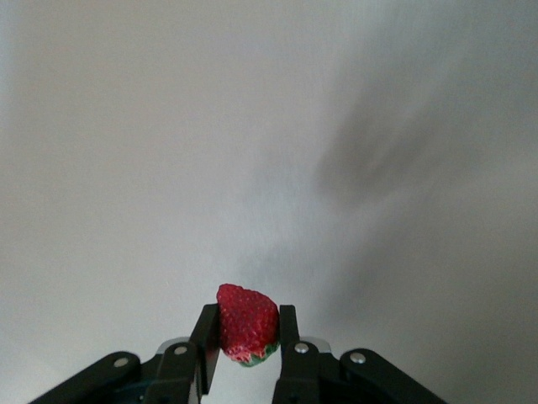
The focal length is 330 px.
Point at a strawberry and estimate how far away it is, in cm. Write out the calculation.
Location: (247, 325)
Edges: (246, 289), (252, 366)
Size in pixels = √((252 − 246)² + (366 − 289)²) = 77 px
Real size ≈ 3.4 cm
Distance = focal length × real size / size in pixels = 330 × 3.4 / 77 = 14.6 cm
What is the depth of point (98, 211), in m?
0.28
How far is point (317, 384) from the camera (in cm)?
9.1
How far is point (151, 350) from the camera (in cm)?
33.0
